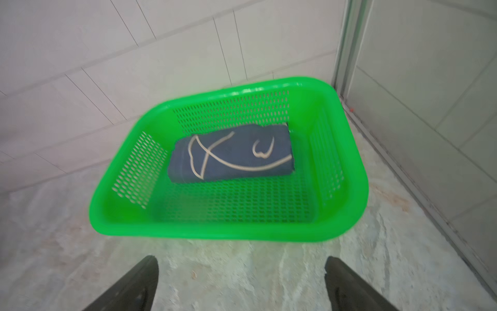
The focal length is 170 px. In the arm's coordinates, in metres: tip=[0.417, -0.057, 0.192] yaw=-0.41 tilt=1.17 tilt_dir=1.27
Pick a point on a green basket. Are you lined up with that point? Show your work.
Green basket: at (215, 231)
Where the gripper would land if lowered straight down: (277, 294)
Gap right in the picture: about -0.056 m
Gap up in the picture: about 0.049 m
Picture right, in the arm's axes = (cos(yaw), sin(yaw)) = (cos(-0.41), sin(-0.41)) = (0.917, -0.399)
Picture up, in the arm's axes = (-sin(yaw), cos(yaw)) = (0.399, 0.917)
Move = gap right * picture right + gap up * picture up = -0.056 * (0.917, -0.399) + 0.049 * (0.399, 0.917) = (-0.032, 0.067) m
Goal = tip + move = (0.417, -0.057) + (-0.032, 0.067) = (0.385, 0.010) m
Distance to move = sqrt((-0.032)^2 + 0.067^2) = 0.074 m
Lined up (within 0.02 m)? 0.074 >= 0.02, so no
